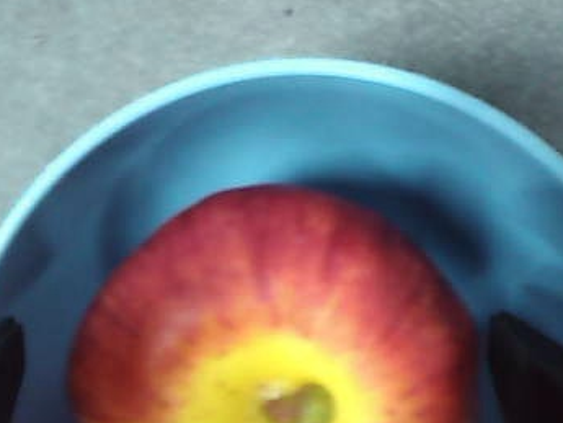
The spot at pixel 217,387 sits 11.1 cm from the camera.
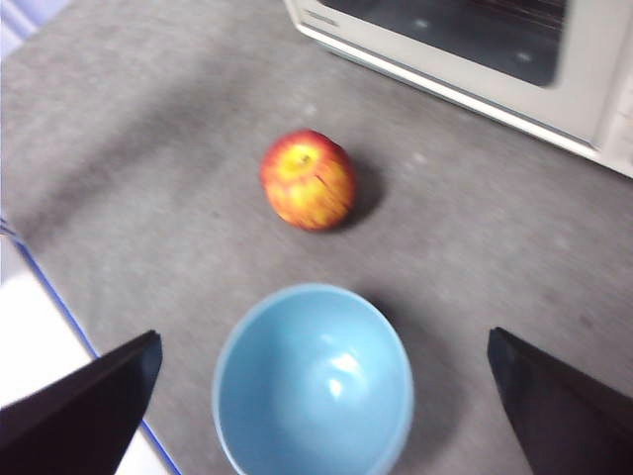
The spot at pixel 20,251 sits 46.0 cm from the camera.
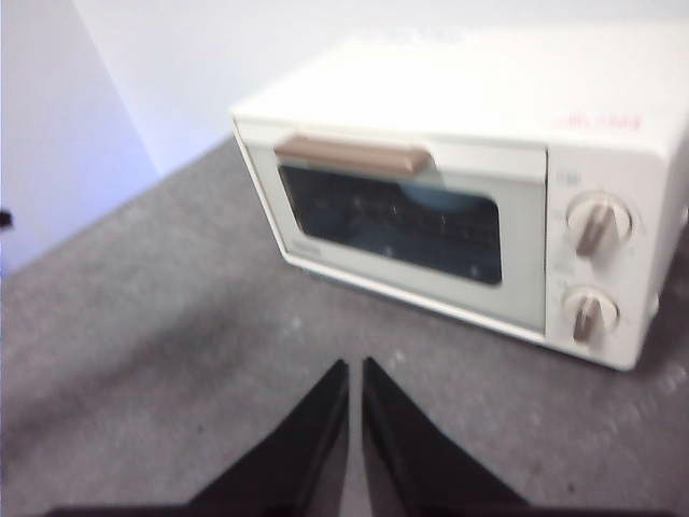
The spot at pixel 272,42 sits 83.6 cm from the camera.
